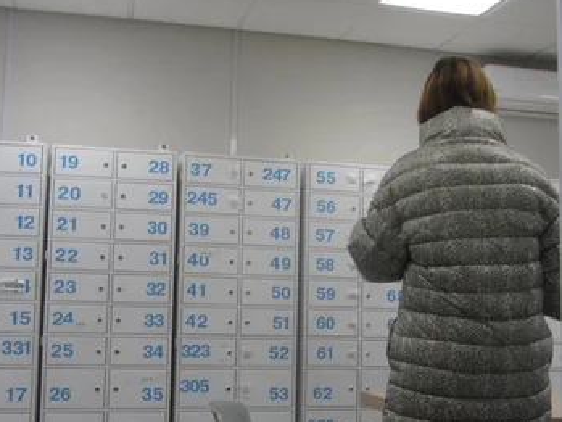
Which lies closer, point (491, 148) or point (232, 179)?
point (491, 148)

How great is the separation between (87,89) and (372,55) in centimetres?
188

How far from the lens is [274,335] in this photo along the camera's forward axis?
12.3 ft

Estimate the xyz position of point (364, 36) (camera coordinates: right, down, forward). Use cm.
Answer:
(54, -113, 454)

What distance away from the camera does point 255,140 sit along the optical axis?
4405 millimetres

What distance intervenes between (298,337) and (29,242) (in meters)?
1.54

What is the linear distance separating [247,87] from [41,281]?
1.78 meters

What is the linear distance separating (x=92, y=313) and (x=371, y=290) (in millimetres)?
1547

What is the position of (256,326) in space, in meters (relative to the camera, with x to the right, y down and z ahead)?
(-0.13, 0.63, 3.73)

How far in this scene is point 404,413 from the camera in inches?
55.9

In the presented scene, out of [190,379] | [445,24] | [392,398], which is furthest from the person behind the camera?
[445,24]

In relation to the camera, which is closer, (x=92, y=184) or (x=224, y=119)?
(x=92, y=184)

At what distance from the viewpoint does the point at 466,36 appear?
14.8 ft

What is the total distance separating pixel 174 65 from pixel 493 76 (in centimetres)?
211

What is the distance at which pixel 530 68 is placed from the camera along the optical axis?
16.2ft

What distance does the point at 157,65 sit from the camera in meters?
4.28

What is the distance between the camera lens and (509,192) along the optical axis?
1.45 m

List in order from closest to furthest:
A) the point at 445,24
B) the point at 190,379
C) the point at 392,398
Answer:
the point at 392,398
the point at 190,379
the point at 445,24

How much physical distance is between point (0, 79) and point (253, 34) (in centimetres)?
157

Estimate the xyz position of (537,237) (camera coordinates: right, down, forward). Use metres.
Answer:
(0.54, 0.06, 1.46)

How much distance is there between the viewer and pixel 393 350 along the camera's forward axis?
1490 mm

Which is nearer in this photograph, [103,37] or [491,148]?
[491,148]

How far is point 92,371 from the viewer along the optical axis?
3502 mm
